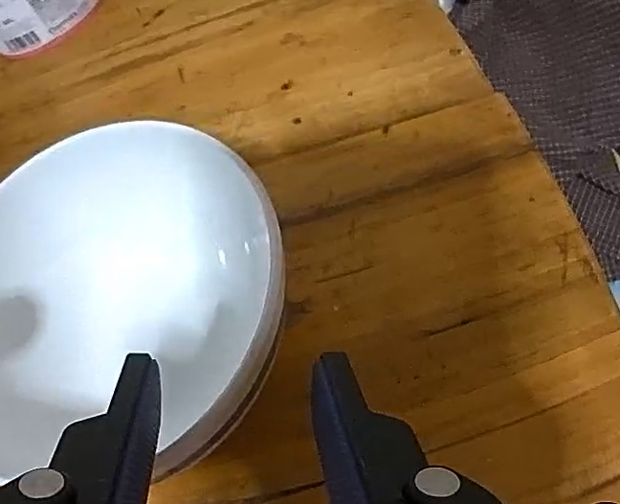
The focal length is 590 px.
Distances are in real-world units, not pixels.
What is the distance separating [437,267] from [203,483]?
0.335 ft

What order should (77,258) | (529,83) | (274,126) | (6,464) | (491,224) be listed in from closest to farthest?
(6,464) → (77,258) → (491,224) → (274,126) → (529,83)

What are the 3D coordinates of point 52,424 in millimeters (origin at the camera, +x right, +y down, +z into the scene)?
(-70, 49, 147)

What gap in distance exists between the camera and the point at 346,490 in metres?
0.091

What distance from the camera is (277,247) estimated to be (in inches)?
5.41

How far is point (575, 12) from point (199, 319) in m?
0.484

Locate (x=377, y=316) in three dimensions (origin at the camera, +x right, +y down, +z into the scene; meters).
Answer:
(0.022, 0.021, 0.189)

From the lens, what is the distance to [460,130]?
21.9cm

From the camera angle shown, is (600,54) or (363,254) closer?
(363,254)

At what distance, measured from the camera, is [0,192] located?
169 mm

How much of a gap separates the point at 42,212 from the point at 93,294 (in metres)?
0.031

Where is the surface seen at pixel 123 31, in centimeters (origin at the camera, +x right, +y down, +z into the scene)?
(-10.4, -12.6, 30.8)

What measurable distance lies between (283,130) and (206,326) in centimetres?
10.9

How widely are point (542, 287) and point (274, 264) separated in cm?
9.6

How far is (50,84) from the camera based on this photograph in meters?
0.298

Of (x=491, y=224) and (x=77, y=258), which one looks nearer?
(x=77, y=258)

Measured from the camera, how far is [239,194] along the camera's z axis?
15.1cm

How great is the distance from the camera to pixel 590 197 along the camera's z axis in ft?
1.627

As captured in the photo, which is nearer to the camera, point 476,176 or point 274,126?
point 476,176

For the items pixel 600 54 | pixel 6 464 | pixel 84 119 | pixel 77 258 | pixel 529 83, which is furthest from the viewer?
pixel 529 83

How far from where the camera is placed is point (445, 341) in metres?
0.180

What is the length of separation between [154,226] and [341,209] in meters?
0.071

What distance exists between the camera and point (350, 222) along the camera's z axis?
0.209 meters
